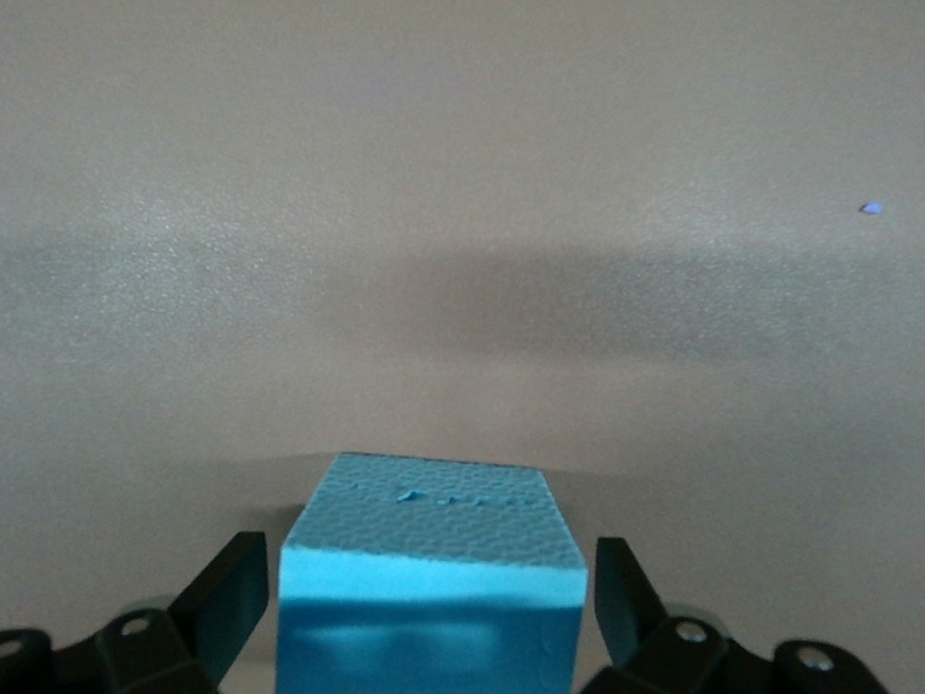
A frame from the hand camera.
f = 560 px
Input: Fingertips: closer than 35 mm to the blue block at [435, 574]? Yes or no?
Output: No
